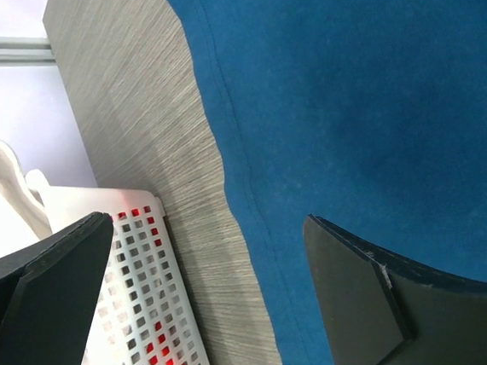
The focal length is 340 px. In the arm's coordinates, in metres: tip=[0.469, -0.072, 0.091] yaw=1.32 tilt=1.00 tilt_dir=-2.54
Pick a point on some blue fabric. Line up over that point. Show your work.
Blue fabric: at (342, 82)
Where the gripper would land: (302, 188)
Gap right in the picture: about 0.020 m
Gap up in the picture: about 0.059 m
Picture right, in the arm's axes = (cos(yaw), sin(yaw)) = (cos(1.32), sin(1.32)) = (0.248, 0.969)
Picture up, in the arm's axes = (-sin(yaw), cos(yaw)) = (-0.969, 0.248)
Move = gap right * picture right + gap up * picture up = 0.020 * (0.248, 0.969) + 0.059 * (-0.969, 0.248) = (-0.052, 0.034) m
Goal = tip + move = (0.469, -0.072) + (-0.052, 0.034) = (0.417, -0.038) m
Length of the move = sqrt((-0.052)^2 + 0.034^2) = 0.062 m
Lined up before moving (within 0.02 m)? 0.062 >= 0.02, so no
